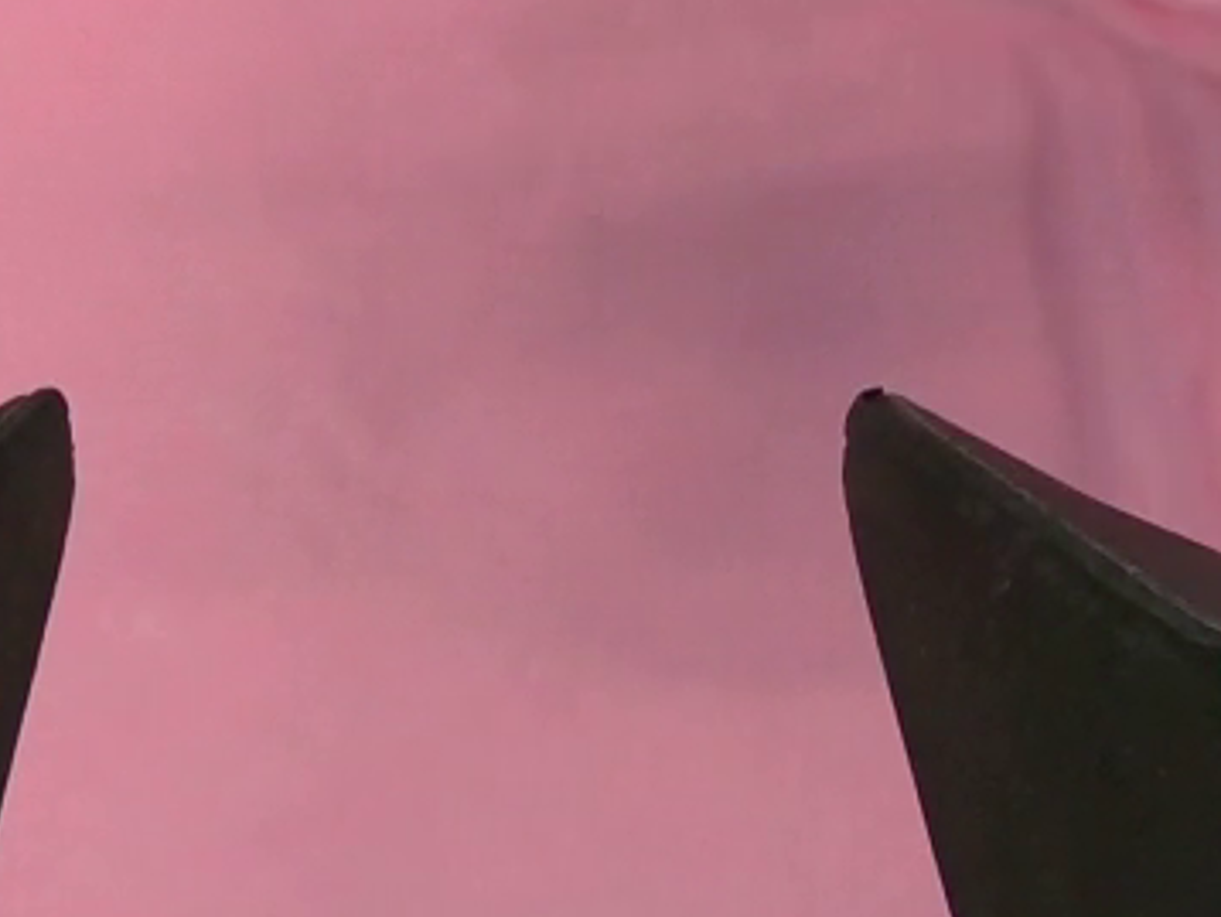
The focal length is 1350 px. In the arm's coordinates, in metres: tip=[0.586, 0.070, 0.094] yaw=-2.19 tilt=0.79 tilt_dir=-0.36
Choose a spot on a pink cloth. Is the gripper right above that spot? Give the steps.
Pink cloth: pixel (465, 93)
Where the gripper would land: (575, 318)
Error right in the picture ≈ -0.018 m
Error up in the picture ≈ 0.037 m
Picture right, in the arm's axes = (cos(yaw), sin(yaw)) = (cos(-2.19), sin(-2.19)) = (-0.580, -0.814)
Picture up, in the arm's axes = (-sin(yaw), cos(yaw)) = (0.814, -0.580)
Move = error right · picture right + error up · picture up = -0.018 · (-0.580, -0.814) + 0.037 · (0.814, -0.580) = (0.041, -0.007) m
New position = tip + move = (0.586, 0.070) + (0.041, -0.007) = (0.627, 0.063) m
Distance to move = √(0.041² + (-0.007)²) = 0.042 m
Lined up (within 0.02 m)? 0.042 ≥ 0.02, so no
